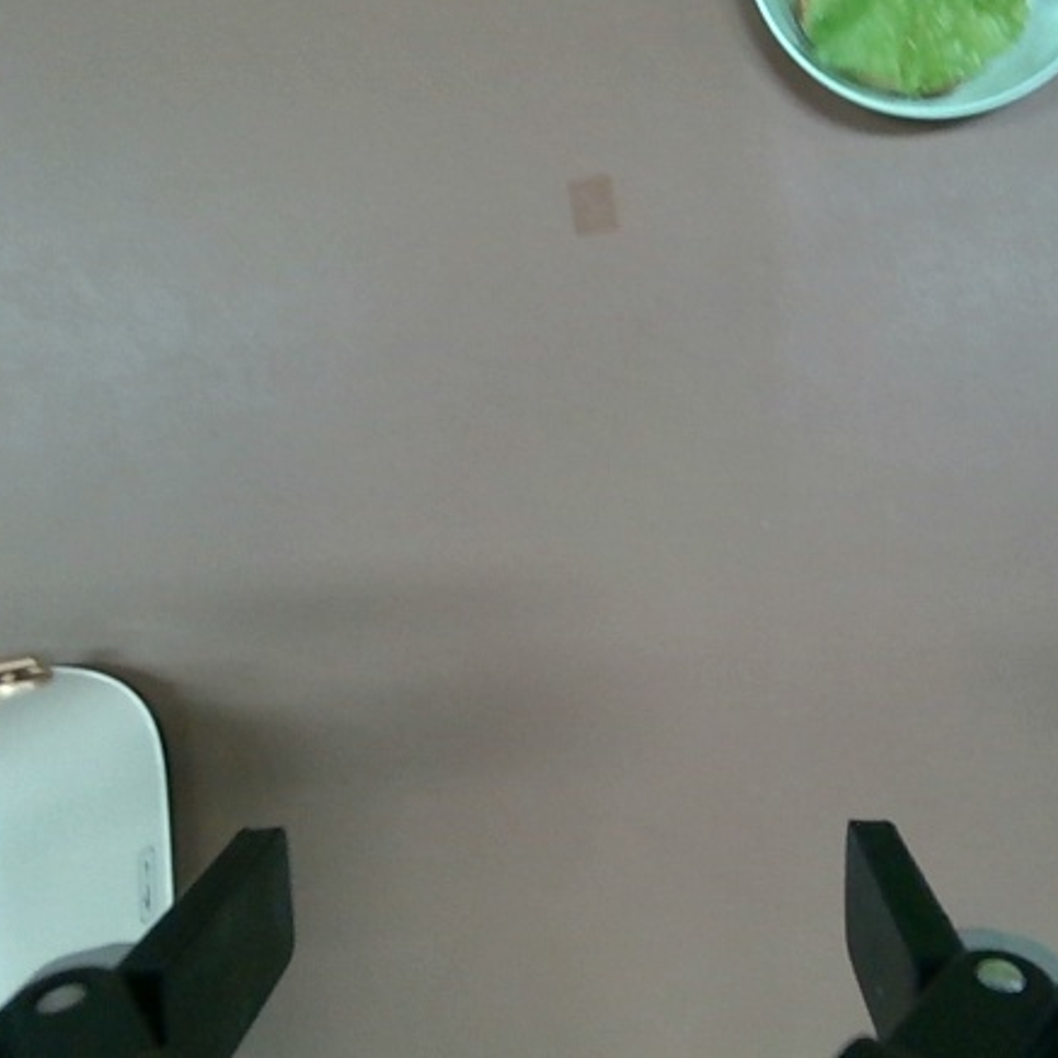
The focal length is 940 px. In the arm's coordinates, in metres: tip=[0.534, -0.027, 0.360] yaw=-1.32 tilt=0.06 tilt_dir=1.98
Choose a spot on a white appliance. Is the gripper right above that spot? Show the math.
White appliance: pixel (8, 797)
Where the gripper would land: (654, 533)
Gap right in the image: about -0.302 m
Gap up in the image: about -0.106 m
Image right, in the arm's axes = (cos(yaw), sin(yaw)) = (cos(-1.32), sin(-1.32)) = (0.248, -0.969)
Image up, in the arm's axes = (-sin(yaw), cos(yaw)) = (0.969, 0.248)
Move = gap right * image right + gap up * image up = -0.302 * (0.248, -0.969) + (-0.106) * (0.969, 0.248) = (-0.178, 0.266) m
New position = tip + move = (0.534, -0.027) + (-0.178, 0.266) = (0.356, 0.239) m
Length of the move = sqrt((-0.178)^2 + 0.266^2) = 0.320 m
Lined up (within 0.02 m)? 0.320 >= 0.02, so no
